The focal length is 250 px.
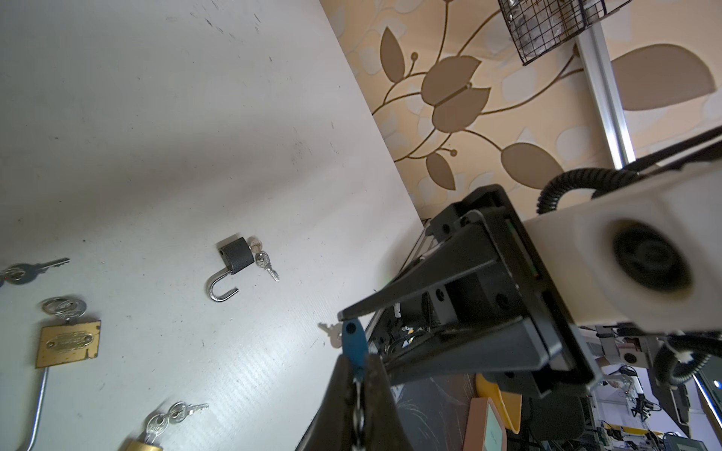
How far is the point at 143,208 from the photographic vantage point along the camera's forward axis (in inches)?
9.58

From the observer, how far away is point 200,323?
25.5 centimetres

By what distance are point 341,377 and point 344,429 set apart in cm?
1.7

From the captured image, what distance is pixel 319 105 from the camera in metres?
0.478

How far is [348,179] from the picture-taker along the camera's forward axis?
19.24 inches

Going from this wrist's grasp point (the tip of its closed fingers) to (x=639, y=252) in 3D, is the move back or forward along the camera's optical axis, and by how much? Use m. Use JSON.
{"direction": "back", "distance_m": 0.018}

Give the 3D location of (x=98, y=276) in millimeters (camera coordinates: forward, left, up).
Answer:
(210, 219, -40)

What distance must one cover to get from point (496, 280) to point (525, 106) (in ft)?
1.827

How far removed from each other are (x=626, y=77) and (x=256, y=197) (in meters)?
0.649

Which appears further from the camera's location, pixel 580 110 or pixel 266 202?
pixel 580 110

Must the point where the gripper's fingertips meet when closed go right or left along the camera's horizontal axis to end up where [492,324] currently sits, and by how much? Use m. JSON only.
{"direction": "right", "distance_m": 0.060}

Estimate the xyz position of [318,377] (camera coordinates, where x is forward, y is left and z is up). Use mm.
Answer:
(338, 57, -191)

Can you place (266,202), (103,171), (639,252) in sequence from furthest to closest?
(266,202)
(103,171)
(639,252)

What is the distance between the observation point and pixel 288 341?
12.56 inches

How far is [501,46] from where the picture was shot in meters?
0.506

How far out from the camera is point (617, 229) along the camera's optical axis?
8.0cm

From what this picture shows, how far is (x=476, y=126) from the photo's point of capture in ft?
1.930

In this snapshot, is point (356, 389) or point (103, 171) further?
point (103, 171)

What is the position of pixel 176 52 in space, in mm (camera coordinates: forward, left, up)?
(304, 222, 196)

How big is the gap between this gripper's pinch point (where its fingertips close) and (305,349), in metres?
0.271

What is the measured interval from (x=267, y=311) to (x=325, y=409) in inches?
10.54

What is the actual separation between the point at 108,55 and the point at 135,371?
28.5cm

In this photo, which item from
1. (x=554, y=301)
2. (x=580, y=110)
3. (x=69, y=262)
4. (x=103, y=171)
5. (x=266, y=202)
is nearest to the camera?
(x=554, y=301)

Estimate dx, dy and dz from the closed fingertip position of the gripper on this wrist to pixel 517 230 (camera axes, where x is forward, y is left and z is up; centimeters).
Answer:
(3.7, -8.3, 4.9)

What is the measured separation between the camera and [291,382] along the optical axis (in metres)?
0.309

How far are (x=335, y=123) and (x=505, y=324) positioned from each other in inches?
18.48

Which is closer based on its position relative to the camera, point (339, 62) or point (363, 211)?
point (363, 211)
